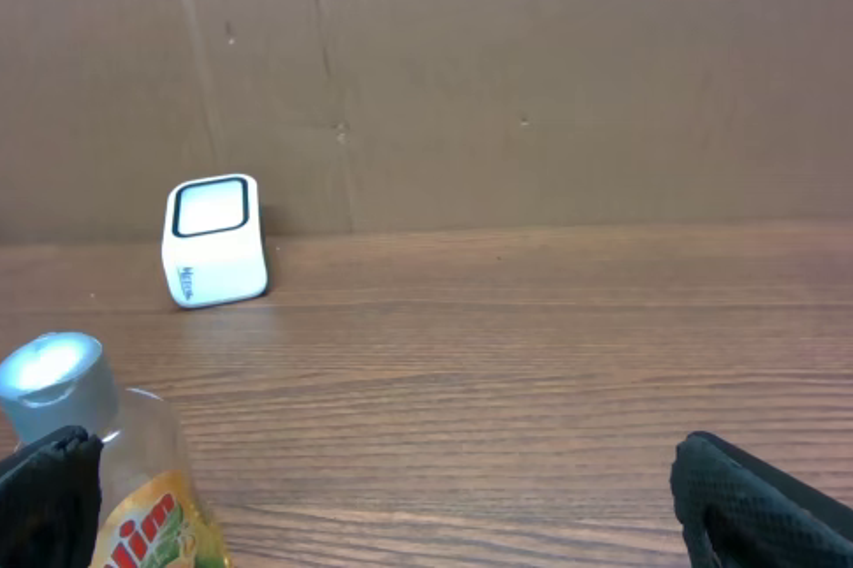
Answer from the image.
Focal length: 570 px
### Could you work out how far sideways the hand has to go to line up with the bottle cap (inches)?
The off-center distance of the bottle cap from the gripper centerline is 4.4 inches left.

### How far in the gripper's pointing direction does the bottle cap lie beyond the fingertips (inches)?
Along the tool axis, the bottle cap sits beyond the tool tip by 2.9 inches.

